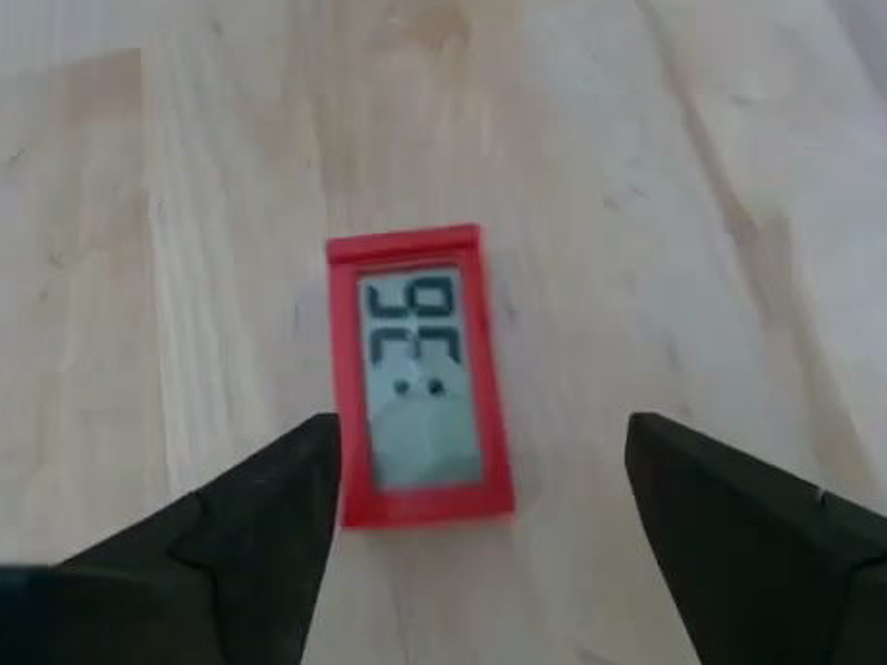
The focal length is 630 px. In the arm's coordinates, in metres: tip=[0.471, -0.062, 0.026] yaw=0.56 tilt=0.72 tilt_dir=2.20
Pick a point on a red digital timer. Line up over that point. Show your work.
Red digital timer: at (425, 452)
Going straight down, the gripper lands at: (479, 455)
Error right in the picture: about -0.012 m
Error up in the picture: about 0.002 m
Picture right, in the arm's axes = (cos(yaw), sin(yaw)) = (cos(0.56), sin(0.56)) = (0.847, 0.531)
Picture up, in the arm's axes = (-sin(yaw), cos(yaw)) = (-0.531, 0.847)
Move = error right * picture right + error up * picture up = -0.012 * (0.847, 0.531) + 0.002 * (-0.531, 0.847) = (-0.011, -0.005) m
New position = tip + move = (0.471, -0.062) + (-0.011, -0.005) = (0.460, -0.067) m
Length of the move = sqrt((-0.011)^2 + (-0.005)^2) = 0.012 m
Lined up before the move (within 0.02 m)? 0.012 < 0.02, so yes
